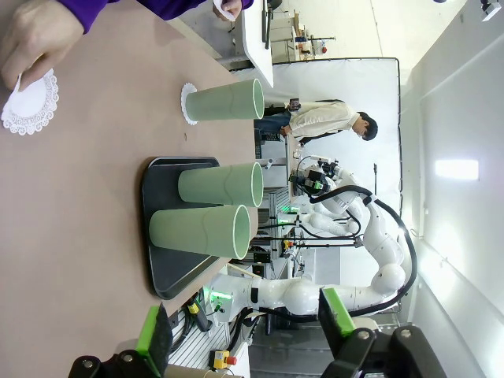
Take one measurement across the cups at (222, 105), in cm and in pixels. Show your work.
Actual span ≈ 7.3 cm
Endpoints: (221, 86), (223, 119)
Span in the image = √((223 − 221)² + (119 − 86)²) = 33 px
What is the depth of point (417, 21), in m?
3.221
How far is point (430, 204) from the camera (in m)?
3.770
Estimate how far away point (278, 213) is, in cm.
253.3
